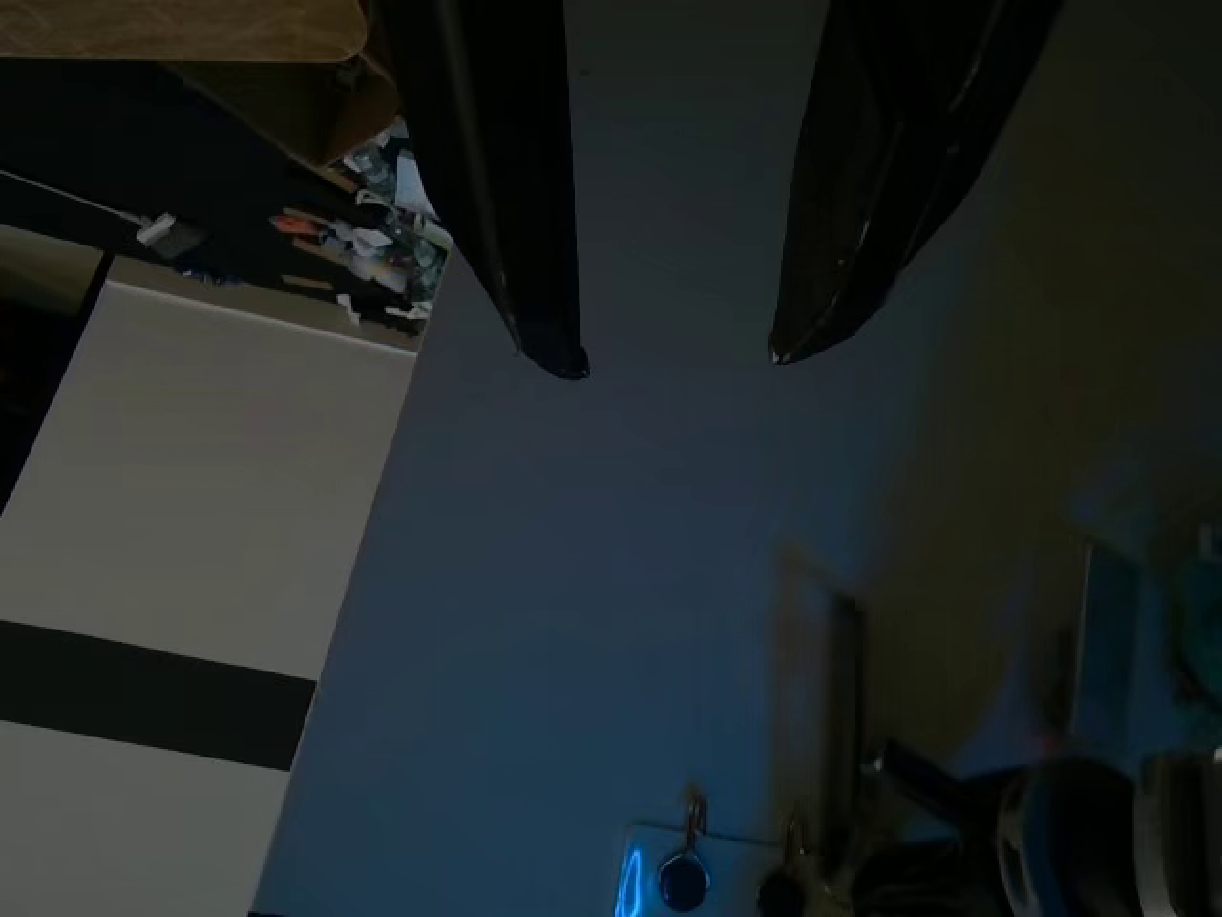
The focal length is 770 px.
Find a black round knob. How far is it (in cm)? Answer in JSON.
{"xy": [680, 877], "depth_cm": 34.7}
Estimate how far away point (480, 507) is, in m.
0.367
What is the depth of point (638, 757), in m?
0.357
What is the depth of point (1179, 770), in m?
0.251
